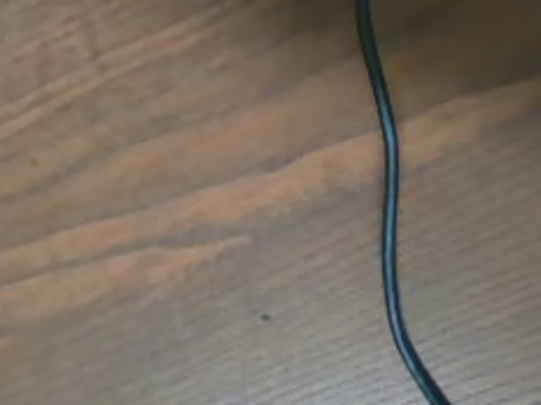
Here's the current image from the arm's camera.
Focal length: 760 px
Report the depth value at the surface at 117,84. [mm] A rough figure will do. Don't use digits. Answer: Three hundred millimetres
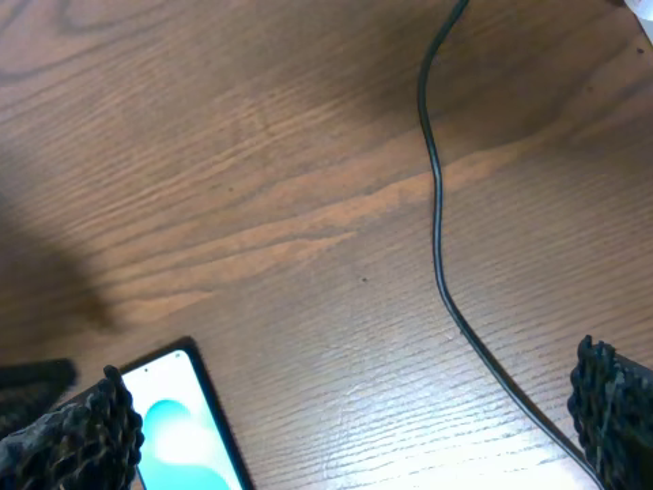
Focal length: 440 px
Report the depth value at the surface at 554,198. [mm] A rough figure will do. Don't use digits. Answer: Two hundred fifty-six millimetres
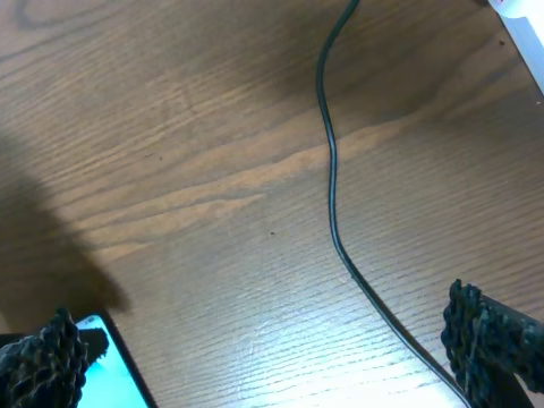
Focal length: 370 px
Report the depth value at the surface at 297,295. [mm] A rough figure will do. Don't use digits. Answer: Two hundred seventy-nine millimetres
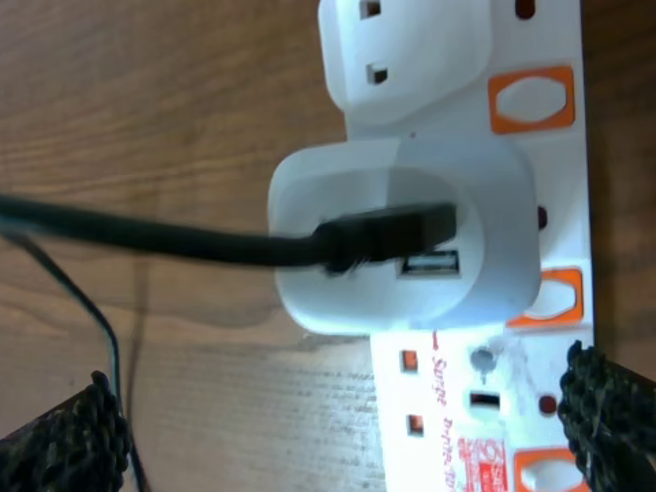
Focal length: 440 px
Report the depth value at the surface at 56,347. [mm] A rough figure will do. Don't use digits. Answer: Two hundred sixty-five millimetres
